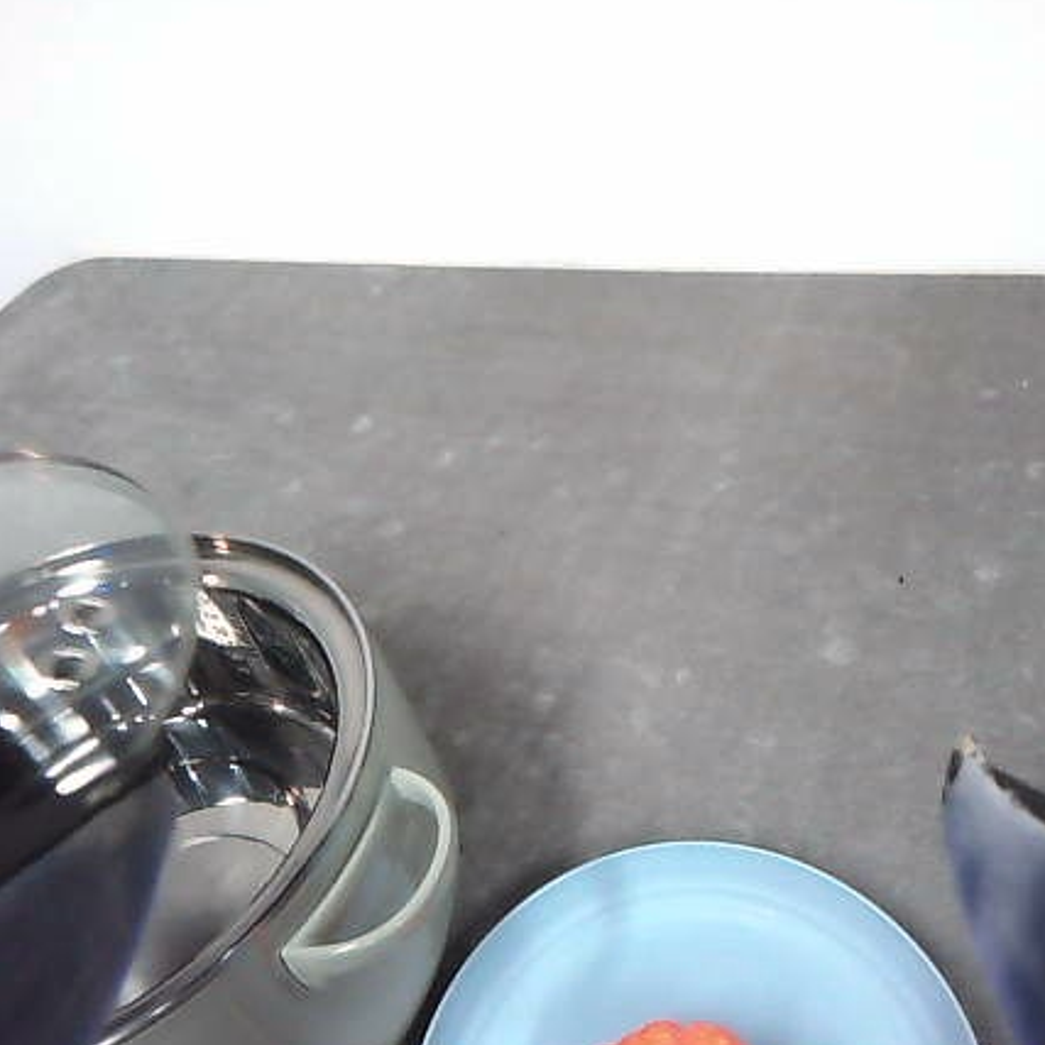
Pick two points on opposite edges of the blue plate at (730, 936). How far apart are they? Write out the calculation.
Real size ≈ 18.4 cm
Edge pixels: (444, 999), (955, 999)
Apparent size = 955 - 444 = 511 px
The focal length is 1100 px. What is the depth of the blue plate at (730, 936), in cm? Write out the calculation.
Depth = focal length × real size / apparent size = 1100 × 18.4 / 511 = 39.6 cm
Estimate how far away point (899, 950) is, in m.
0.40
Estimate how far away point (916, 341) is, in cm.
69.0
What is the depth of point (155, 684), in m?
0.49
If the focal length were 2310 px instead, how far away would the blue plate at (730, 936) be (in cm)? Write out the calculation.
Depth = focal length × real size / apparent size = 2310 × 18.4 / 511 = 83.2 cm
